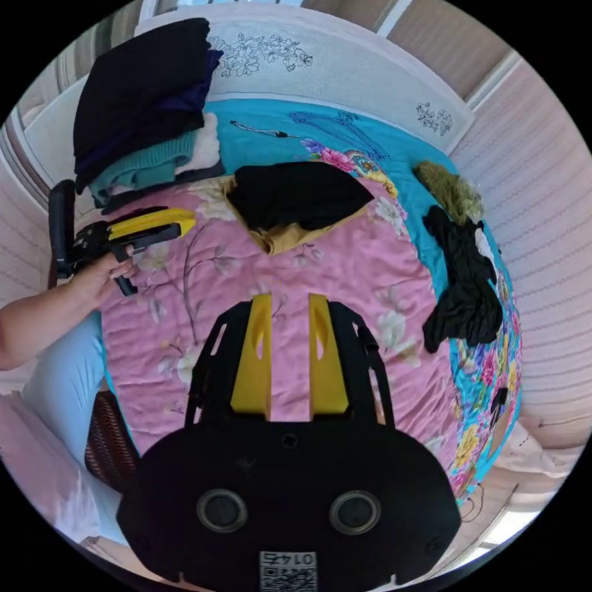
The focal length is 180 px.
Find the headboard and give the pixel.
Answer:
[343,71]

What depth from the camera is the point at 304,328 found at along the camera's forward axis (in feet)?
1.264

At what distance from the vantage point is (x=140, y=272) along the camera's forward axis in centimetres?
32.0

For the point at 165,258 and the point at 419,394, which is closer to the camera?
the point at 165,258

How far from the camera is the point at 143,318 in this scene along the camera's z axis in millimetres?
305

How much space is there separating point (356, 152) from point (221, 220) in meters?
0.640

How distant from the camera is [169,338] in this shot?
0.314m

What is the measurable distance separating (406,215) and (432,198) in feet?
1.086

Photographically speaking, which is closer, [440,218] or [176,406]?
[176,406]

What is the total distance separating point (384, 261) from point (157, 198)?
2.103 ft

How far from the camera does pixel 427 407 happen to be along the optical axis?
1.319 feet

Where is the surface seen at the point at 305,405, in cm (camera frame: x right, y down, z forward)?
(2.1, 23.2, 35.4)

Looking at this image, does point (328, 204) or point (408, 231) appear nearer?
point (328, 204)

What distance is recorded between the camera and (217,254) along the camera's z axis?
0.373 meters

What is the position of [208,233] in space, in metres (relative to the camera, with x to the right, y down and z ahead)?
(-0.197, -0.141, 0.377)

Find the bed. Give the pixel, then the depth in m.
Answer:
(343, 282), 0.431 m

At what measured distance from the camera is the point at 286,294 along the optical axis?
390 millimetres

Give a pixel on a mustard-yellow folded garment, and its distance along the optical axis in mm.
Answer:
(290, 236), 402 mm

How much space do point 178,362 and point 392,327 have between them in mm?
499

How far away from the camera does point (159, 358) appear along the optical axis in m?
0.299
